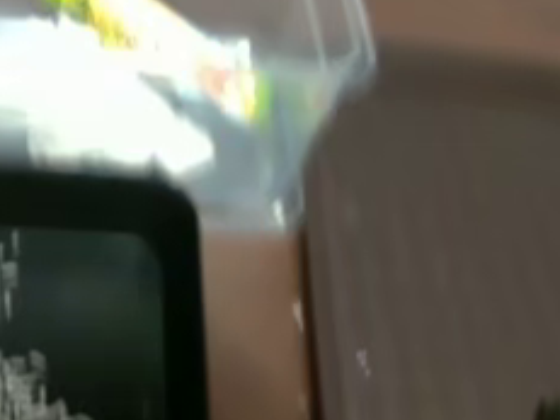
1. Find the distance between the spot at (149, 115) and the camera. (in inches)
I'd say 12.4 in.
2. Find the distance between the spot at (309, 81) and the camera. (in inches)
I'd say 11.9 in.
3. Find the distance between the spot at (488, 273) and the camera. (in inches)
I'd say 15.8 in.
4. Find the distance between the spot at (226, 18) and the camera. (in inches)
I'd say 16.8 in.
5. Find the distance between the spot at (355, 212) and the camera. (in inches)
I'd say 15.9 in.
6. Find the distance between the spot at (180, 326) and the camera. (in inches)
I'd say 12.6 in.
